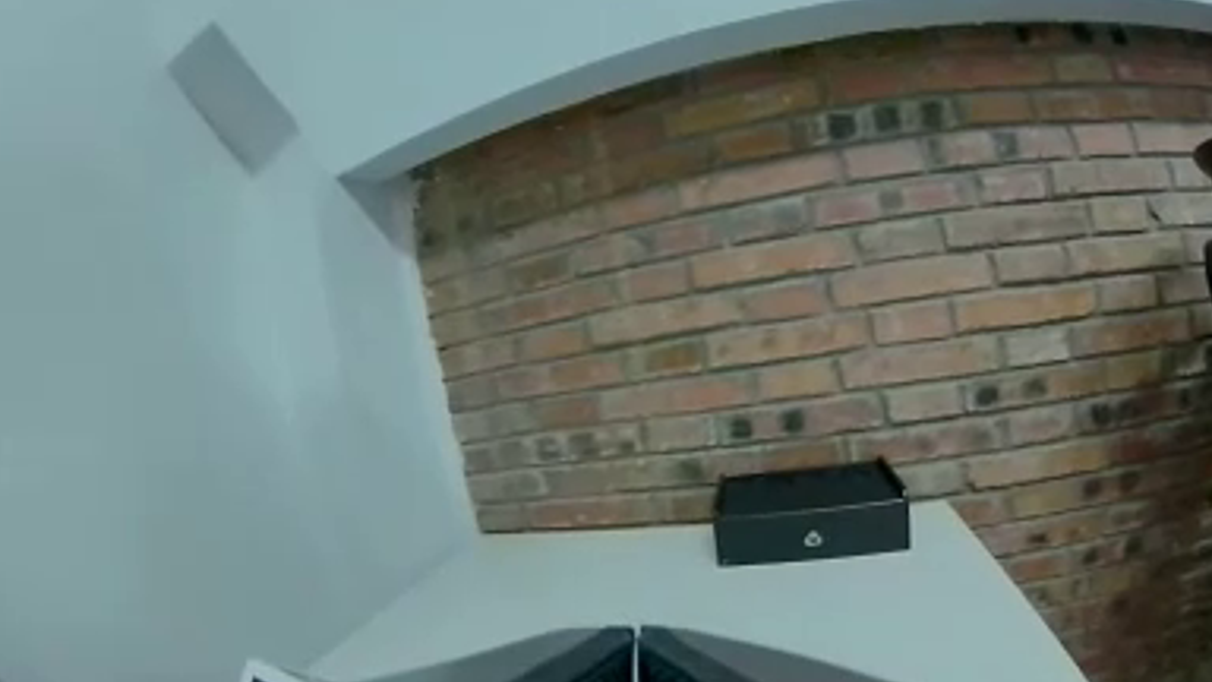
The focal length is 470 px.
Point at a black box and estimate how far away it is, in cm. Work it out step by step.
Pixel: (834, 513)
Edges: (714, 523), (908, 503)
Size in the image = √((908 - 714)² + (523 - 503)²) = 195 px
Real size ≈ 24.1 cm
Depth = focal length × real size / size in the image = 470 × 24.1 / 195 = 58.1 cm
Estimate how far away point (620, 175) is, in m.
0.68
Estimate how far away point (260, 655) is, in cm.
54.5
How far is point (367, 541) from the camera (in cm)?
64.3
